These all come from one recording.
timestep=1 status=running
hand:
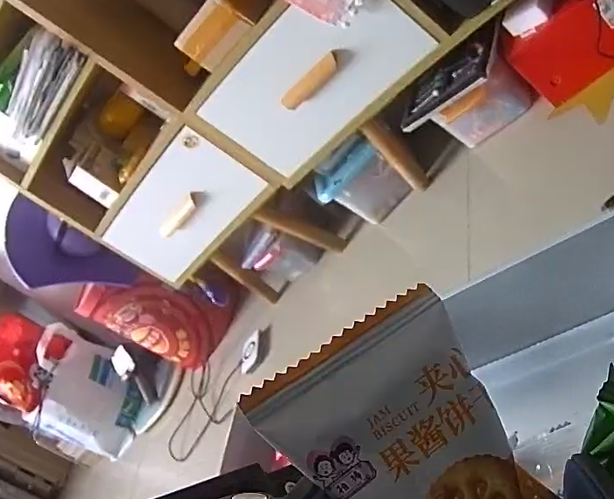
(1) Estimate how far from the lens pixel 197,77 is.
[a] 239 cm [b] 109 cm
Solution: b
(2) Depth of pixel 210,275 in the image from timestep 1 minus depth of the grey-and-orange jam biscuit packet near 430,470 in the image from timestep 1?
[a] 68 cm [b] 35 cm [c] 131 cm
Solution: c
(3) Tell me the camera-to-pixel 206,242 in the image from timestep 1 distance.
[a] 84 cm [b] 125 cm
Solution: b
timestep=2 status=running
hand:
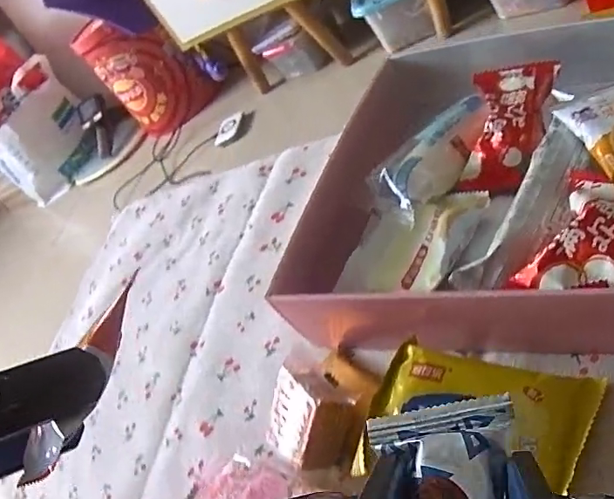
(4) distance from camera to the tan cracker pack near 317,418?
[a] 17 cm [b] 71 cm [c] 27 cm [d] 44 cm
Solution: c
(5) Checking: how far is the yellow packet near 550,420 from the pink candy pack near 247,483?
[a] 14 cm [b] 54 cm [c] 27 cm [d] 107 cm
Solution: a
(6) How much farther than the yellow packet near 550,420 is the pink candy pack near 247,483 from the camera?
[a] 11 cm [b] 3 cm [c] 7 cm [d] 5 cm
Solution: d
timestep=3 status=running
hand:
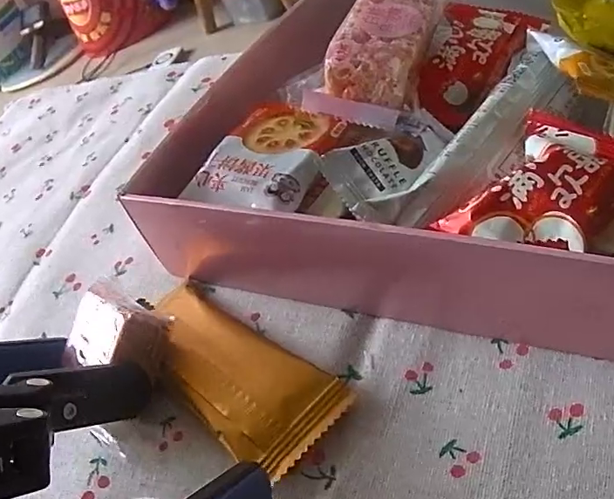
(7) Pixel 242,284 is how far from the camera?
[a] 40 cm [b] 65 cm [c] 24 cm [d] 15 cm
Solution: c
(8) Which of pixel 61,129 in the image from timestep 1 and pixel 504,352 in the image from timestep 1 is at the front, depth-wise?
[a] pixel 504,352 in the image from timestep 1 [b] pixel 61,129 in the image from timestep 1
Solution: a
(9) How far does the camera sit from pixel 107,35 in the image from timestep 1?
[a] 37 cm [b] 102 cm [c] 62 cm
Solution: b
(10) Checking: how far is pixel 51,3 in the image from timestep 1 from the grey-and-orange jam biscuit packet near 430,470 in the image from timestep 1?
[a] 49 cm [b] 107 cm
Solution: b
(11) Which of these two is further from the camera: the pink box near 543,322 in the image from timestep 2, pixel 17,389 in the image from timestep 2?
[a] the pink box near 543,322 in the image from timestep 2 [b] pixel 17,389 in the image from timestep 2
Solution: a
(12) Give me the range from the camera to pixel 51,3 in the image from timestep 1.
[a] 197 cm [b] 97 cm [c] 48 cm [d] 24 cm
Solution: b
